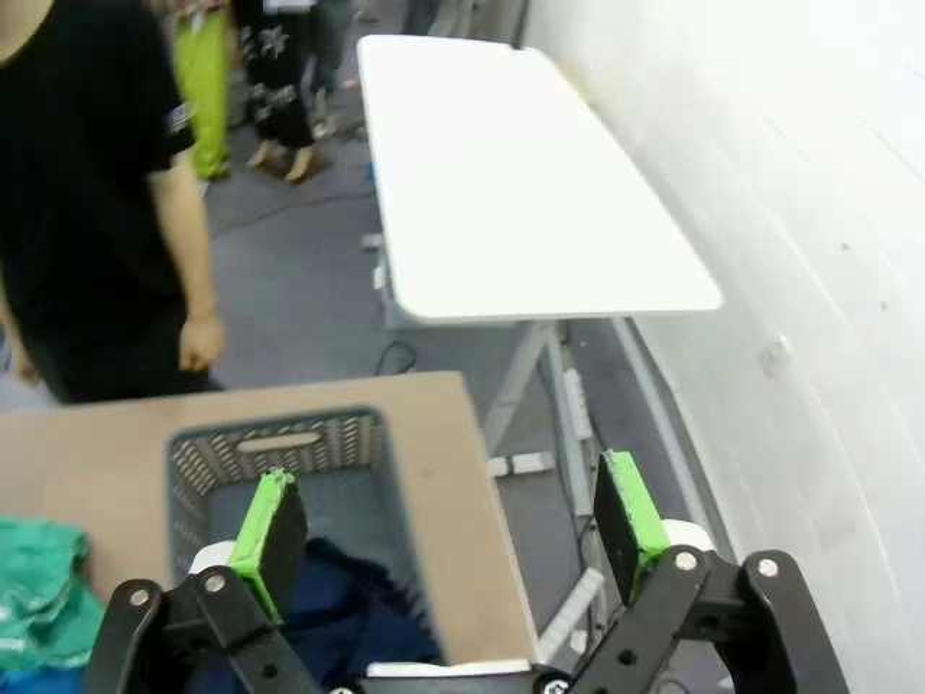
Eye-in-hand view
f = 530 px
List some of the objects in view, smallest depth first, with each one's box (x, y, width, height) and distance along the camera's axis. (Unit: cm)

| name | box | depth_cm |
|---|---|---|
| navy blue cloth | [188, 538, 254, 156] | 42.9 |
| gray plastic basket | [166, 409, 263, 217] | 58.4 |
| white folding table | [358, 36, 363, 479] | 96.4 |
| green cloth | [173, 9, 55, 170] | 165.1 |

